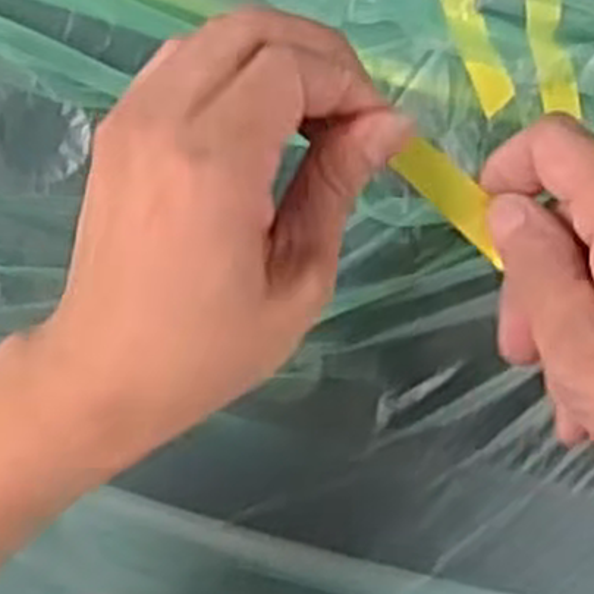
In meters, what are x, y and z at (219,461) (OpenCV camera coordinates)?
(-0.033, 0.068, 0.492)

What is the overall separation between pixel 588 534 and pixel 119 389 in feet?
0.861

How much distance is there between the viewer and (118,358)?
332 mm

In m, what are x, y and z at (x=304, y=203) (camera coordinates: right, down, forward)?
(0.002, -0.028, 0.344)

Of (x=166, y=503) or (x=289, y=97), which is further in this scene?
(x=166, y=503)

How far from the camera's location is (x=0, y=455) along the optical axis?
0.342m

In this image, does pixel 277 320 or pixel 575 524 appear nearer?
pixel 277 320

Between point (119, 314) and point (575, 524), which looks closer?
point (119, 314)

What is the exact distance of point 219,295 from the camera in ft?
1.055

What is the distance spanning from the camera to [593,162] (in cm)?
34.1

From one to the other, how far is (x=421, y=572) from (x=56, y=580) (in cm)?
18.0

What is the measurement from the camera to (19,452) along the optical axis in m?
0.341

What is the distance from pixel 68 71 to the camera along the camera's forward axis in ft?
1.510

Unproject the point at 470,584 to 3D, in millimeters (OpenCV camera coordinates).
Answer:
(73, 122, 516)

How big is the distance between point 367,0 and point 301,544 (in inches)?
9.01

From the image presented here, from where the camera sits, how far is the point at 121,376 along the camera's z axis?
332mm

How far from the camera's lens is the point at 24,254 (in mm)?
460

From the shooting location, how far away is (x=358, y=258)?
1.635ft

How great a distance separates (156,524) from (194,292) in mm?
214

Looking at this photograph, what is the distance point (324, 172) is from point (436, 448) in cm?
18.7
